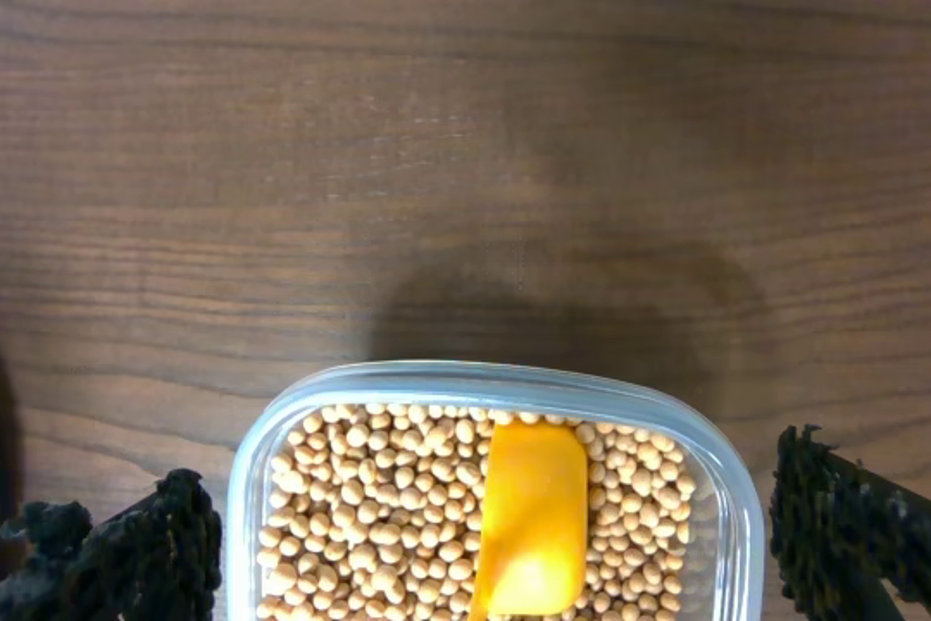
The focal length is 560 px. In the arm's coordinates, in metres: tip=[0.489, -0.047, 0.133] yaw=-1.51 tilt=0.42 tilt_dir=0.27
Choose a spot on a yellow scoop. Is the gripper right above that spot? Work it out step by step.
Yellow scoop: pixel (528, 583)
Spot straight below the gripper: (501, 415)
Error right in the picture ≈ 0.009 m
Error up in the picture ≈ -0.046 m
Picture right, in the arm's axes = (cos(yaw), sin(yaw)) = (cos(-1.51), sin(-1.51)) = (0.061, -0.998)
Picture up, in the arm's axes = (-sin(yaw), cos(yaw)) = (0.998, 0.061)
Move = error right · picture right + error up · picture up = 0.009 · (0.061, -0.998) + (-0.046) · (0.998, 0.061) = (-0.045, -0.012) m
Goal = tip + move = (0.489, -0.047) + (-0.045, -0.012) = (0.444, -0.059) m
Length of the move = √((-0.045)² + (-0.012)²) = 0.047 m
Lined up (within 0.02 m)? 0.047 ≥ 0.02, so no
